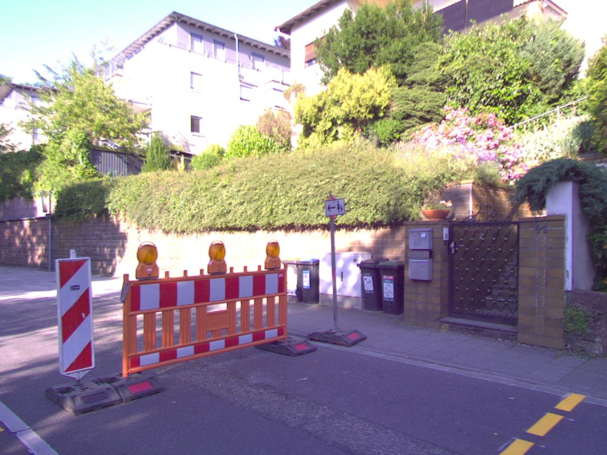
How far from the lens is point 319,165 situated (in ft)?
34.1

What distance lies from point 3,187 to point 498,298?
88.9 ft

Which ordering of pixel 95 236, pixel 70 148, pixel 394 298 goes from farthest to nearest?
pixel 70 148
pixel 95 236
pixel 394 298

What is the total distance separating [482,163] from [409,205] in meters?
1.43

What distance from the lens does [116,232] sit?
17084 millimetres

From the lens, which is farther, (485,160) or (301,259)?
(301,259)

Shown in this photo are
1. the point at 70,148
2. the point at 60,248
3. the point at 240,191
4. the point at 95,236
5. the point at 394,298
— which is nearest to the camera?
the point at 394,298

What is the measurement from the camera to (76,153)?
2213cm

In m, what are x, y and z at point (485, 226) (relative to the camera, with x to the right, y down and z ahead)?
(3.05, -0.01, 7.65)

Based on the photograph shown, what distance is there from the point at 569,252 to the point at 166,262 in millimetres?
11770

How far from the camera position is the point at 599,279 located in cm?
617

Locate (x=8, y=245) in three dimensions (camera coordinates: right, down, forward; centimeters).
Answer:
(-1468, 88, 2452)

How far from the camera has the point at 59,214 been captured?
20239 mm

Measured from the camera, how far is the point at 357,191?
8.86 m

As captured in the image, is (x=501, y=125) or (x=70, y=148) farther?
(x=70, y=148)

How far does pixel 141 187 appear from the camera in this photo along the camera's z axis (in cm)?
1640

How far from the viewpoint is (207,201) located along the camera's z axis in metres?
12.7

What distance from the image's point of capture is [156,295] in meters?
11.7

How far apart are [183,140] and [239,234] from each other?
20.6 m

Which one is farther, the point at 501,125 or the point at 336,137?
the point at 336,137

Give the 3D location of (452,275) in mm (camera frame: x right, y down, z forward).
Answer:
(2265, 709, 6966)

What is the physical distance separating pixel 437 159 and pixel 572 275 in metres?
3.17

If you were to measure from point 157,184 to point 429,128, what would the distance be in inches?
356
